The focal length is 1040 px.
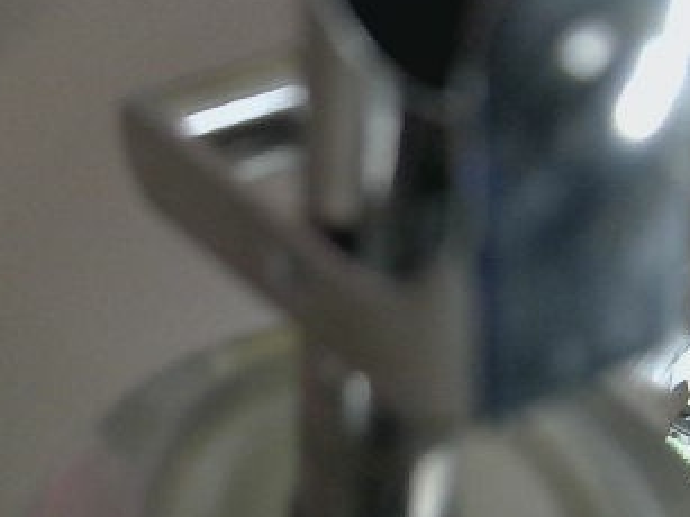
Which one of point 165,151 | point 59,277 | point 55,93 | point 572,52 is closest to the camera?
point 572,52

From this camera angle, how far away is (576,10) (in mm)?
110

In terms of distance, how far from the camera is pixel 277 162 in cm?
14.4

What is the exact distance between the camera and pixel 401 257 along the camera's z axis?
0.399 ft

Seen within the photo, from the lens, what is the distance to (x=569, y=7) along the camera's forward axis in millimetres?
110

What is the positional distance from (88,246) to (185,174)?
0.193m

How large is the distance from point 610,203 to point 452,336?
22mm

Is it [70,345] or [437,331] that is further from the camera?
[70,345]

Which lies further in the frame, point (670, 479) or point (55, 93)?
point (55, 93)

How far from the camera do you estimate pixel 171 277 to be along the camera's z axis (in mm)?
367

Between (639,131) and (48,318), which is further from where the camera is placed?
(48,318)

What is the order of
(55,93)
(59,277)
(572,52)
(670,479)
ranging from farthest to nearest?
(59,277)
(55,93)
(670,479)
(572,52)

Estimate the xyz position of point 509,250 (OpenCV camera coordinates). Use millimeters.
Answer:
(18, -1, 116)

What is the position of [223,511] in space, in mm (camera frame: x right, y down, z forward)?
(-21, 44, 177)

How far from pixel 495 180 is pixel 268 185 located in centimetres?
3.5

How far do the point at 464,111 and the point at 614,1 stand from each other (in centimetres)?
1.8

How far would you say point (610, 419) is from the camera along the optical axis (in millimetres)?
225

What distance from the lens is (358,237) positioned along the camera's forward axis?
0.404ft

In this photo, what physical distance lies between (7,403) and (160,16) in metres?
0.133

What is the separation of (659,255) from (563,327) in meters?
0.014

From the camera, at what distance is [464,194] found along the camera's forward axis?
0.115 metres

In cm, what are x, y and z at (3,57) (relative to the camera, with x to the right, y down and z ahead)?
(-8.9, -5.3, 26.7)

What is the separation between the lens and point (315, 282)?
0.127m
